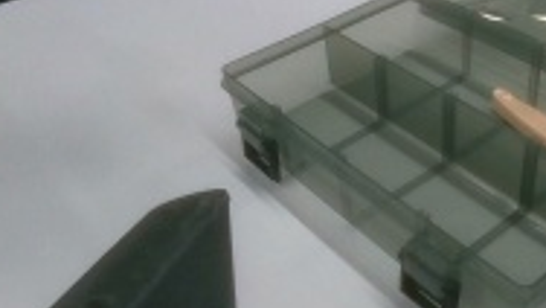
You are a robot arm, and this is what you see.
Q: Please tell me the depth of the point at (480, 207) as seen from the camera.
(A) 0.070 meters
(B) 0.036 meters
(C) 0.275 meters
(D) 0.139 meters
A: (C) 0.275 meters
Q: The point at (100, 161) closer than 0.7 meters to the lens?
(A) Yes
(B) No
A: (A) Yes
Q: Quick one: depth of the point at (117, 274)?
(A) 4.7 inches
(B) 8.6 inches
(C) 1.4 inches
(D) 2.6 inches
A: (D) 2.6 inches
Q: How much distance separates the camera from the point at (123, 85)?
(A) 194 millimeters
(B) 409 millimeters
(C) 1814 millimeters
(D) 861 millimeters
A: (B) 409 millimeters
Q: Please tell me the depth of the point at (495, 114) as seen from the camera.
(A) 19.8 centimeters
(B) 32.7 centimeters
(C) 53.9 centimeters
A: (B) 32.7 centimeters
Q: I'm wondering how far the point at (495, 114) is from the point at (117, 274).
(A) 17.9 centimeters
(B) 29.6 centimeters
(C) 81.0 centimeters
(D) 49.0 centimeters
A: (B) 29.6 centimeters
